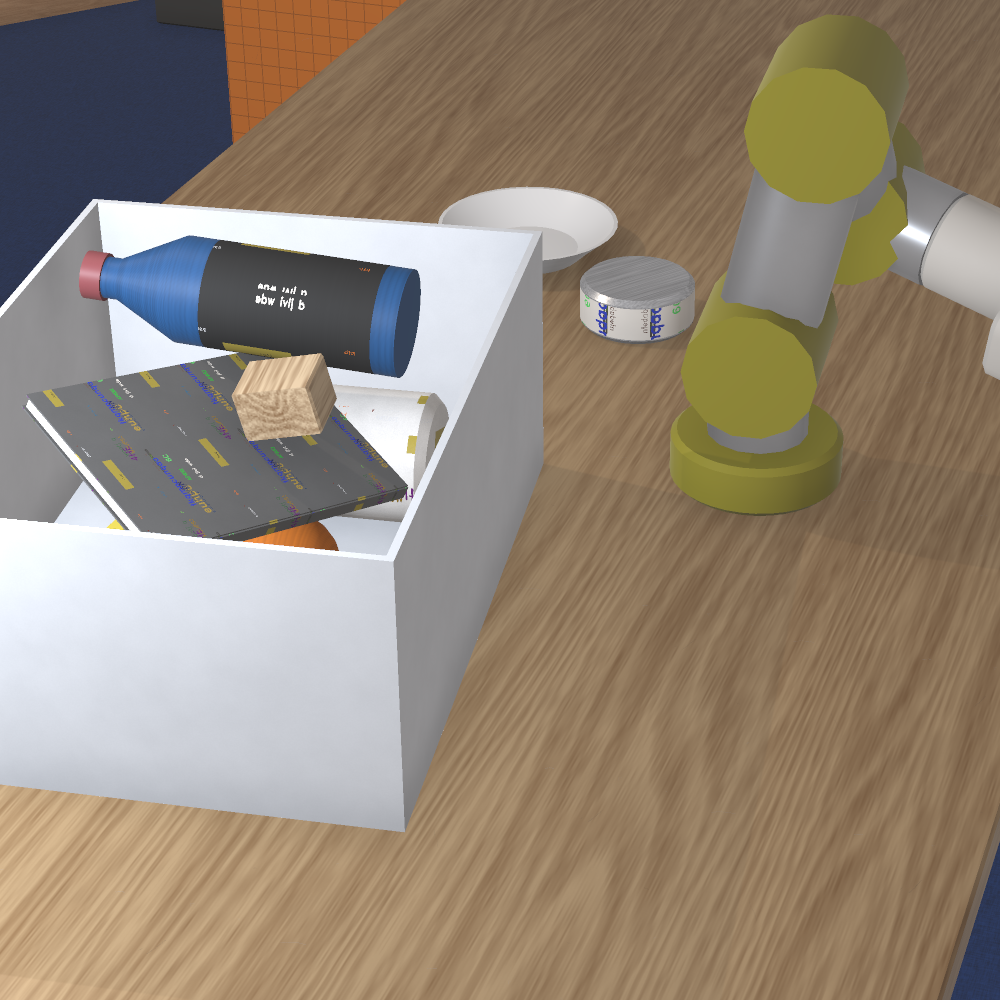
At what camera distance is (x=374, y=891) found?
124.8 cm

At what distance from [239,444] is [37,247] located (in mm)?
2035

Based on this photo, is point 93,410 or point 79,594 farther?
point 93,410

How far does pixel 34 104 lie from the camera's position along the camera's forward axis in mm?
3839

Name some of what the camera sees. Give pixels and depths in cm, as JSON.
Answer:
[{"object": "book", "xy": [204, 456], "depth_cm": 140.3}, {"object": "can", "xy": [637, 299], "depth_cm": 175.9}]

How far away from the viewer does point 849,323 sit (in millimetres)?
1799

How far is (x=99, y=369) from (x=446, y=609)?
1.286 feet

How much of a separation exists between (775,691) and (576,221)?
25.31 inches

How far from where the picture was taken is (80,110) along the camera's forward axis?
12.516ft

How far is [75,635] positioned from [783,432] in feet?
1.68

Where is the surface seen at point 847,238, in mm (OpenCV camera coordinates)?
(223, -168, 1559)

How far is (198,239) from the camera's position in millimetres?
1489

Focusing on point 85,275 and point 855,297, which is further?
point 855,297

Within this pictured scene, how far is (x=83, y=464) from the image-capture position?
1.36 m

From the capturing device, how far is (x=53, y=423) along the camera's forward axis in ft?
4.49

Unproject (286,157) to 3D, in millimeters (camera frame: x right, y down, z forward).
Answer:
(-184, -295, 2087)

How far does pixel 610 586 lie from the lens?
149.4 centimetres

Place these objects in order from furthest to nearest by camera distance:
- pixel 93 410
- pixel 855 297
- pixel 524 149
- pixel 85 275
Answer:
pixel 524 149, pixel 855 297, pixel 85 275, pixel 93 410
